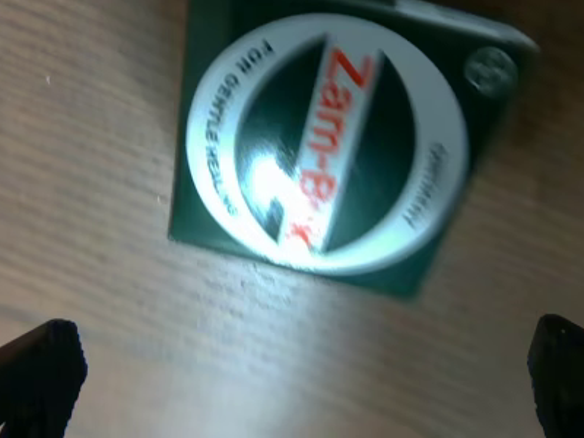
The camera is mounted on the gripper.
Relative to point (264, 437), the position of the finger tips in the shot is higher.
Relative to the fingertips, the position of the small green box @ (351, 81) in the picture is higher.
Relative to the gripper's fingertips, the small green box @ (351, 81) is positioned 1 cm right, 5 cm up and 2 cm forward.
